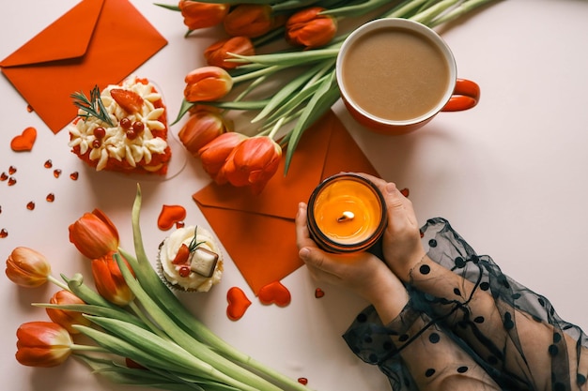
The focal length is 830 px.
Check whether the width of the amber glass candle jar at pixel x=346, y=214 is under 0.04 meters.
No.
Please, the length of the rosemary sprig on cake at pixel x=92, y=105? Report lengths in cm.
It comes to about 4.6 centimeters.
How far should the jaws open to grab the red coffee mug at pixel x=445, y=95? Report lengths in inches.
4.1 inches or so.
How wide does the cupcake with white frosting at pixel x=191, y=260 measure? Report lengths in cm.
Probably around 6.3 centimeters.
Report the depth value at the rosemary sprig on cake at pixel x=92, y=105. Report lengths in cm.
About 77.1 centimeters.
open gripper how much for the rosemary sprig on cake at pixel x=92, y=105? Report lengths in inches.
It's about 1.2 inches across.
